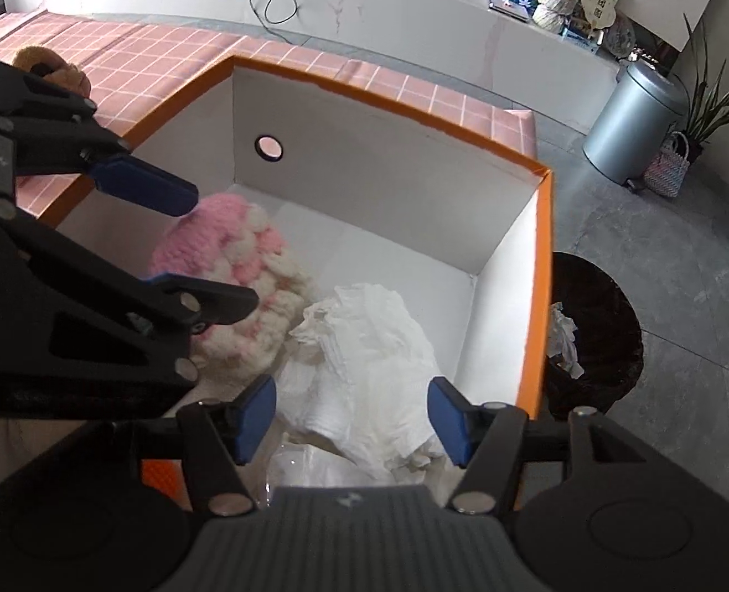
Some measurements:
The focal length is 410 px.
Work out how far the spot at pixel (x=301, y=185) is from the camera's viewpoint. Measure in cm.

approx. 29.5cm

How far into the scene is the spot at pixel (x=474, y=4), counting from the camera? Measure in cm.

approx. 109.1cm

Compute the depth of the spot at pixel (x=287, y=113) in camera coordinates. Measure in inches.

approx. 9.7in

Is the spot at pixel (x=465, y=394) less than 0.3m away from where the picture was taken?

yes

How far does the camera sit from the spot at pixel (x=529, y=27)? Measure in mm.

approx. 1086mm

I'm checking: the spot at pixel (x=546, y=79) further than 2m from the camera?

no

